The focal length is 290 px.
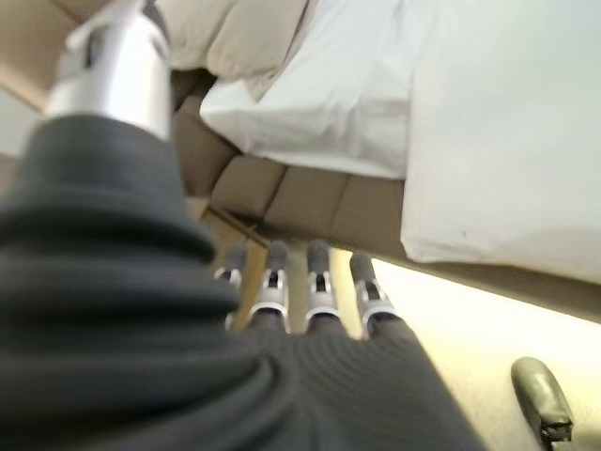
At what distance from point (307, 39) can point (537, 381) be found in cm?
77.9

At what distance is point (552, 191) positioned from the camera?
1.039 ft

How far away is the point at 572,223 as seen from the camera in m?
0.311

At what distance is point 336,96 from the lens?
0.550 metres

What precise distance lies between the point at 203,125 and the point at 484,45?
0.672 metres

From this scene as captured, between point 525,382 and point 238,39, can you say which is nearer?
point 525,382

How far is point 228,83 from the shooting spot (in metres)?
0.784

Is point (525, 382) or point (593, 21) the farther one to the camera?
point (525, 382)

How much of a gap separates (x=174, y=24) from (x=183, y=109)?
200 mm

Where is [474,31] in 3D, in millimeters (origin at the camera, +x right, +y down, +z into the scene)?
(284, -257, 443)

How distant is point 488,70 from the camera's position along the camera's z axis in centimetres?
40.7

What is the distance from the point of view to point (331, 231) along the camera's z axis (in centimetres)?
62.8

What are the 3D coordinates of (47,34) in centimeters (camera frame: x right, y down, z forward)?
(-51.9, -38.4, 67.1)

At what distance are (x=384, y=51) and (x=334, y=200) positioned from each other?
29.2 centimetres

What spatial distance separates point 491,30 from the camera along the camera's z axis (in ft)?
1.406

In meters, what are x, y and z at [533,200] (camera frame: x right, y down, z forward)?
(0.274, -0.007, 0.327)

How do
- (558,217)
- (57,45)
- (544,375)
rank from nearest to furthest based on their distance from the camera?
(558,217)
(544,375)
(57,45)

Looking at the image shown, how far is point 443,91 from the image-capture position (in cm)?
43.5

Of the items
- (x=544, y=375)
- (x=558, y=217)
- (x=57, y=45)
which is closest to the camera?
(x=558, y=217)

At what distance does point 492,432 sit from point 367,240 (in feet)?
1.184

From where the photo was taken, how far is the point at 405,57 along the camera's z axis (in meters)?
0.492

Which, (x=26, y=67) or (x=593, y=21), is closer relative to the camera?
(x=593, y=21)

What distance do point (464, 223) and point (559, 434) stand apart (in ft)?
1.235
